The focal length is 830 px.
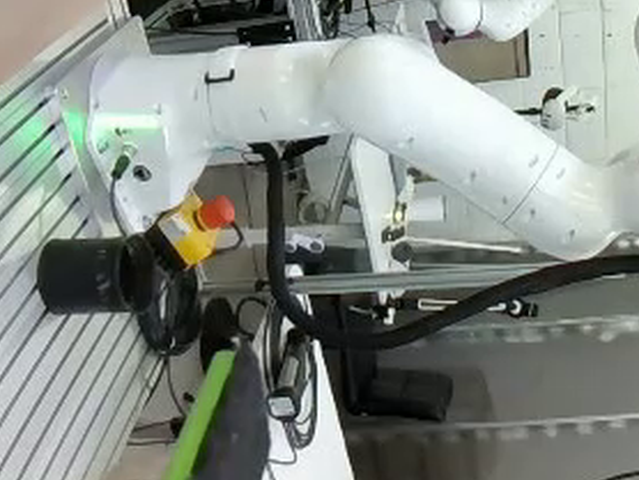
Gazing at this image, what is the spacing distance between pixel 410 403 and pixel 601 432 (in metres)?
0.826

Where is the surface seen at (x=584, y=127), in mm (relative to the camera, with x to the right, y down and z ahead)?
(1204, -504, 3639)

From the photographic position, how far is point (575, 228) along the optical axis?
815 millimetres

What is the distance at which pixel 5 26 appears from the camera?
21.93 inches

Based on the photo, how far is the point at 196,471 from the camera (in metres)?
0.120

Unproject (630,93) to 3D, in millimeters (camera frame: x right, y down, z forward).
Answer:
(1390, -648, 3516)

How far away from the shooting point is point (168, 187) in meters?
0.980

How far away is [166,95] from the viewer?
909mm

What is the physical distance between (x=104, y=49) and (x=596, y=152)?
314.5cm

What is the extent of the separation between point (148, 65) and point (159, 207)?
17.3cm

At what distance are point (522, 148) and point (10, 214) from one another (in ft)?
1.700

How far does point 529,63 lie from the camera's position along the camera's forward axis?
3494mm

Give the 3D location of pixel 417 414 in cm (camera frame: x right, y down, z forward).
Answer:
(33.8, 62.7, 293.0)

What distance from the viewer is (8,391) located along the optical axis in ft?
2.547

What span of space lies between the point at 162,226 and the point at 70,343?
0.219 metres

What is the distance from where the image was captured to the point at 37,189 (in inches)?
33.40

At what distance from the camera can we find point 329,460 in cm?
150.1
